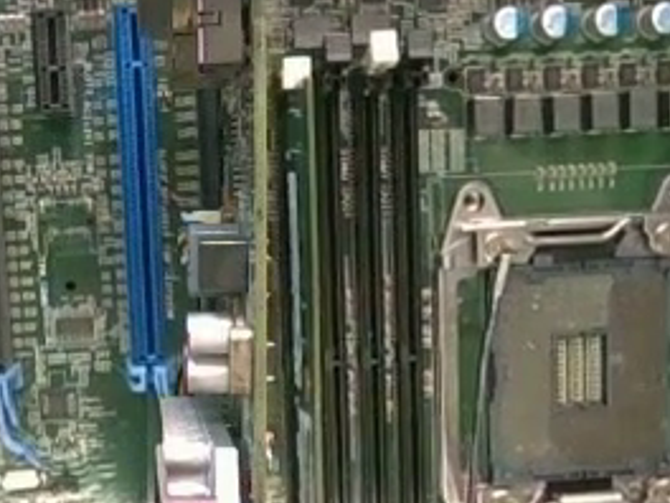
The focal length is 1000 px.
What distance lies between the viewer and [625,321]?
28.5cm

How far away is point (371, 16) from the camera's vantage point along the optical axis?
0.26 m

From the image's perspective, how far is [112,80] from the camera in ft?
0.83

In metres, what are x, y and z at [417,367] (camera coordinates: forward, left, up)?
(0.272, -0.021, -0.031)

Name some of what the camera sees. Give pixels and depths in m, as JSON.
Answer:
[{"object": "green motherboard", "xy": [29, 298], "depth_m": 0.251}]

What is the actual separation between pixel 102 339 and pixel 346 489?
77 mm

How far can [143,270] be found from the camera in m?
0.25

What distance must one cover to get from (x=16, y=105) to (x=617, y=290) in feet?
0.55

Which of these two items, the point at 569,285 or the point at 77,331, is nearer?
the point at 77,331

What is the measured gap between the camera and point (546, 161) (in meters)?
0.28

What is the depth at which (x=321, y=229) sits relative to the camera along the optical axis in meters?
0.26

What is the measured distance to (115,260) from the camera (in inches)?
10.06

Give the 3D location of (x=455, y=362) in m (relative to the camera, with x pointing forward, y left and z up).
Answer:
(0.276, -0.031, -0.030)

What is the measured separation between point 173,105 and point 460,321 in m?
0.10

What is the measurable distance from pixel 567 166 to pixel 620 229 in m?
0.02

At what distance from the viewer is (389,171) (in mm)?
268

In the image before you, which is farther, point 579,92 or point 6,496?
point 579,92
